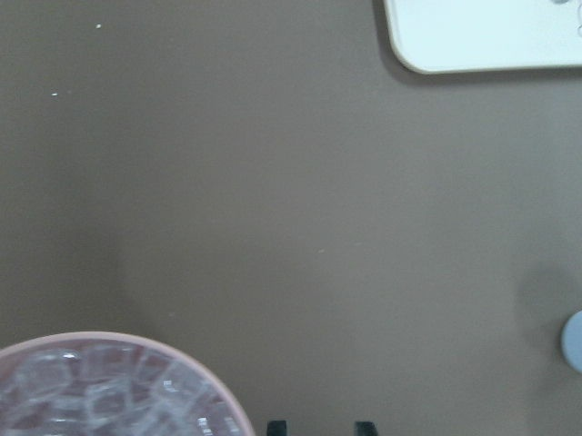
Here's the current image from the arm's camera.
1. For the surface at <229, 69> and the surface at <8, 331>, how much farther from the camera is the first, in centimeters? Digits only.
5.3
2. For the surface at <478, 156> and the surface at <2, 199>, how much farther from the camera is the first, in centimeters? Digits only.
8.4
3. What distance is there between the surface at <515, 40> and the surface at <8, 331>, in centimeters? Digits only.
49.9
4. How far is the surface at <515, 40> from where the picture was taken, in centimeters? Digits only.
40.8
